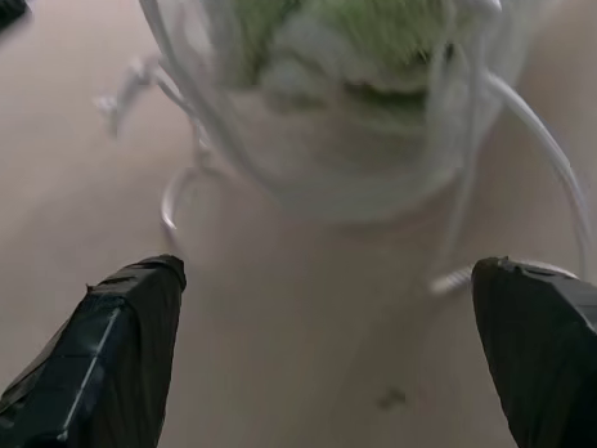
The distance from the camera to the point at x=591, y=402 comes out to 6 centimeters.
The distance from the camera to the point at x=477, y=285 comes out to 10 centimeters.
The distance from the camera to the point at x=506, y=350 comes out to 9 centimeters.
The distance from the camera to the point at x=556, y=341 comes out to 7 centimeters.
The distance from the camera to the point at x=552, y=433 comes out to 7 centimeters.
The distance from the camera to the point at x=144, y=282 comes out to 8 centimeters.
